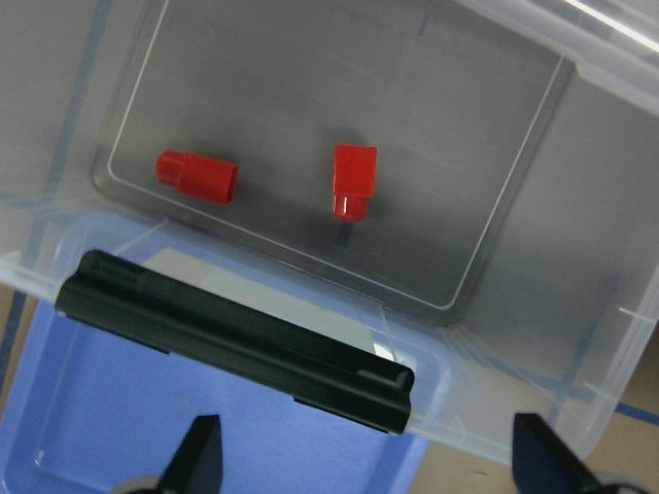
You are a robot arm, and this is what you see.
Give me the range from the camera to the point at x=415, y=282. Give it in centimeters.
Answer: about 41 centimeters
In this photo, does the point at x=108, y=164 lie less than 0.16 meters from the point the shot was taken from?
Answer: no
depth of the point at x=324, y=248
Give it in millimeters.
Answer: about 402 millimeters
